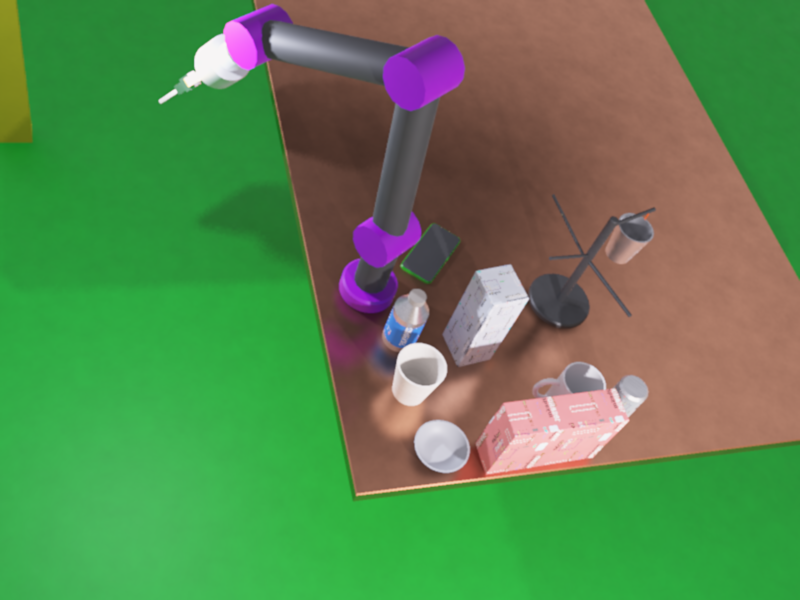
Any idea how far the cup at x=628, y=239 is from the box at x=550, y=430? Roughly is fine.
0.4m
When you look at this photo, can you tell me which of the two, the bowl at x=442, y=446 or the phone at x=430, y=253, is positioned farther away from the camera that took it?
the phone
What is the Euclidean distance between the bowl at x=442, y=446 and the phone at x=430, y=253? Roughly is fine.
0.4m
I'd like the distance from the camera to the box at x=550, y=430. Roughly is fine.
1.4m
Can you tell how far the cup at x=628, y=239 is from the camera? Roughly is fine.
1.6m
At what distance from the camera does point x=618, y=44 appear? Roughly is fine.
2.3m
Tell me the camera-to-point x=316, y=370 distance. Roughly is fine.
2.5m
